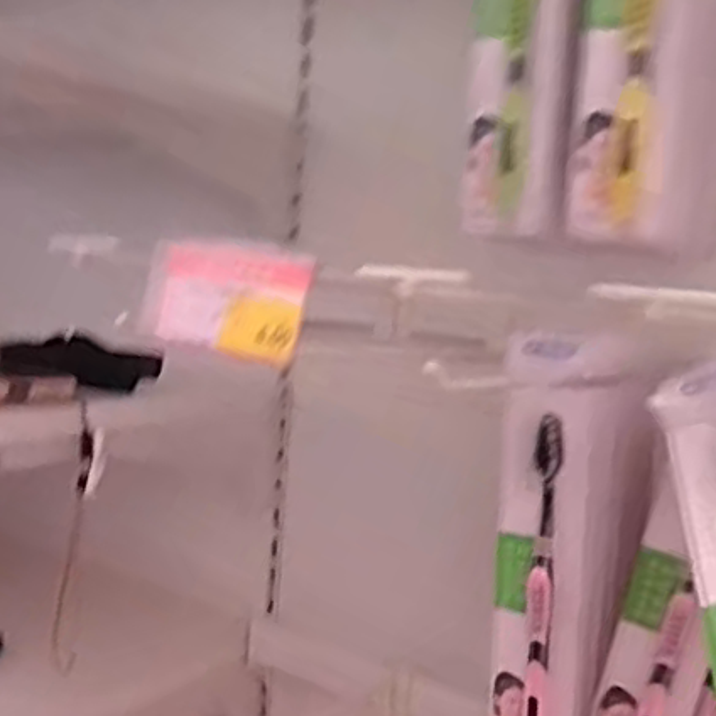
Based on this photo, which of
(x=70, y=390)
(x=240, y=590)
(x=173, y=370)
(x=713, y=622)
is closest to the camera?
(x=713, y=622)

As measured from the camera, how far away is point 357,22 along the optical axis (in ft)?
2.399

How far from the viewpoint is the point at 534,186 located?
18.73 inches

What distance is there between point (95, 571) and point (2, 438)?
186 millimetres

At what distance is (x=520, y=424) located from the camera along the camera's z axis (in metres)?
0.473

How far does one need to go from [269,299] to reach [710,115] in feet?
1.243

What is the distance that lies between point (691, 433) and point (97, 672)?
459 millimetres

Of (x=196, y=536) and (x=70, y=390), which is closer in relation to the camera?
(x=70, y=390)

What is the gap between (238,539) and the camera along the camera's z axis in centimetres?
74.5

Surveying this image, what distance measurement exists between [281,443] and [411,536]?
0.134 m

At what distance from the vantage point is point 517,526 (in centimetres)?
47.8

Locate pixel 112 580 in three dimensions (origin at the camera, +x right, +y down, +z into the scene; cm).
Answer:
(-18.2, 16.5, 67.2)

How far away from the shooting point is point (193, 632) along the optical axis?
2.323 feet

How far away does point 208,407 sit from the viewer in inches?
27.47

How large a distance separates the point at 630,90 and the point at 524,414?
0.154 metres

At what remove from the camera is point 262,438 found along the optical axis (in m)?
0.744

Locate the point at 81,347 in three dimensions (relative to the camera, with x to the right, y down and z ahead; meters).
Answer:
(-0.194, -0.006, 0.650)

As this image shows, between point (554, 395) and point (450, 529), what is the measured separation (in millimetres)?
339

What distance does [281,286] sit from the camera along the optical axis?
34.3cm

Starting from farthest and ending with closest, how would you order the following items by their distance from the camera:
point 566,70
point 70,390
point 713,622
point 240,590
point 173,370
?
point 240,590
point 173,370
point 70,390
point 566,70
point 713,622

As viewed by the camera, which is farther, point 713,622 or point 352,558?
point 352,558

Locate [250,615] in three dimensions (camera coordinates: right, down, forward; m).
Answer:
(-0.089, 0.213, 0.756)

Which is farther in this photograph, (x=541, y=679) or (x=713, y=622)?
(x=541, y=679)
